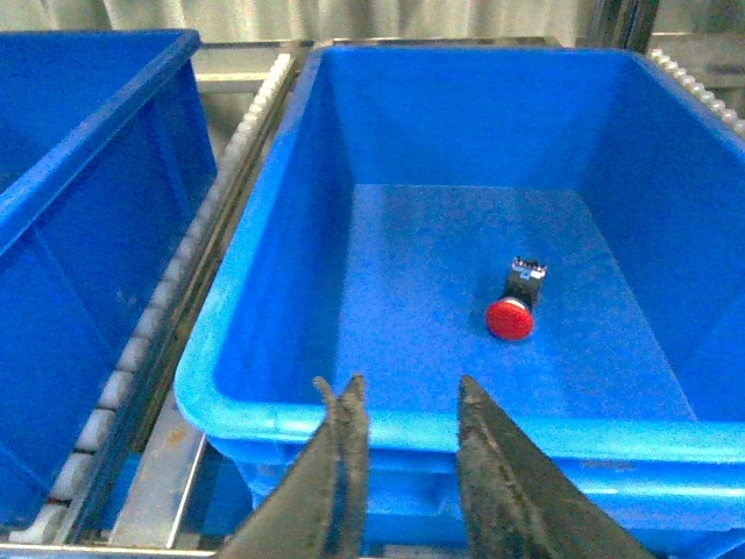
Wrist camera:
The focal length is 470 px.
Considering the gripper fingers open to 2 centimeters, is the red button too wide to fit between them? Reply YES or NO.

YES

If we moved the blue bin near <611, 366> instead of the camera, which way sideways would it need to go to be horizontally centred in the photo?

left

